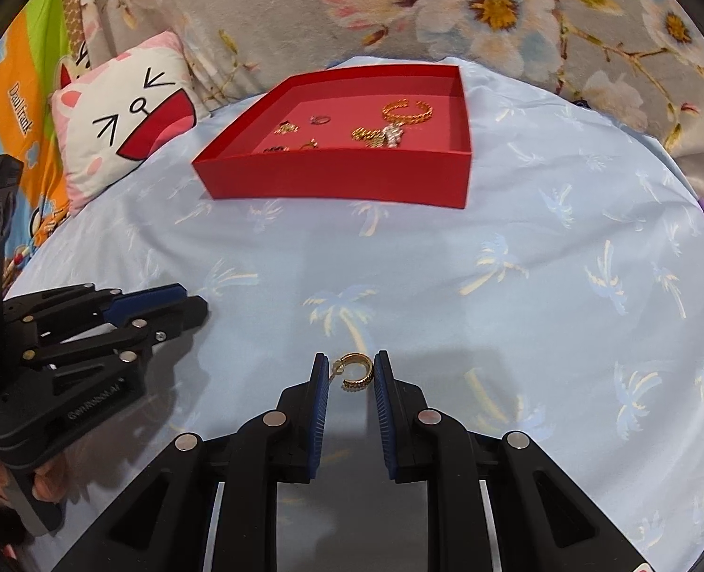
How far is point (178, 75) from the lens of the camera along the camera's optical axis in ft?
1.38

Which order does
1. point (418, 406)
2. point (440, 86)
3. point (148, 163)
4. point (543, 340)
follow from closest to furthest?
point (418, 406) → point (543, 340) → point (440, 86) → point (148, 163)

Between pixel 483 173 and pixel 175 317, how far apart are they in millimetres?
255

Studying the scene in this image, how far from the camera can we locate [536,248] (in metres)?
0.17

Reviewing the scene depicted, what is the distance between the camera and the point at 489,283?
15.2 cm

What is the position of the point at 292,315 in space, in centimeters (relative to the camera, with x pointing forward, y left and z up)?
(15.8, 3.3, -1.6)

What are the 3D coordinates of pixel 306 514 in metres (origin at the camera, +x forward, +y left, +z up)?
(0.090, 0.019, -0.093)

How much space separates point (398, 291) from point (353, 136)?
8.16 inches

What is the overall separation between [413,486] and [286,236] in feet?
0.57

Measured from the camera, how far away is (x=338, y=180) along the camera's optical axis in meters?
0.21

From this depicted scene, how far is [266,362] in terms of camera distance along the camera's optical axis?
0.14m

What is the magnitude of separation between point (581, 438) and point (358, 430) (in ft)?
0.35

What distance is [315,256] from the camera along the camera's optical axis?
18.6cm

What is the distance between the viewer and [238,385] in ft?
0.44

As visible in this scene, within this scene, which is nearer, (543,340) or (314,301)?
(543,340)

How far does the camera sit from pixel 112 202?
34.6 centimetres

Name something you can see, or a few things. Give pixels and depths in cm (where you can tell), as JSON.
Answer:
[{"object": "red tray", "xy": [331, 182], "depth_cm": 21.2}, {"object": "light blue palm-print cloth", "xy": [491, 281], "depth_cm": 15.2}, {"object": "white cat-face cushion", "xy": [130, 112]}, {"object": "gold bangle", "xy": [407, 112]}]

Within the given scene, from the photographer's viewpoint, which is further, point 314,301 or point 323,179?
point 323,179
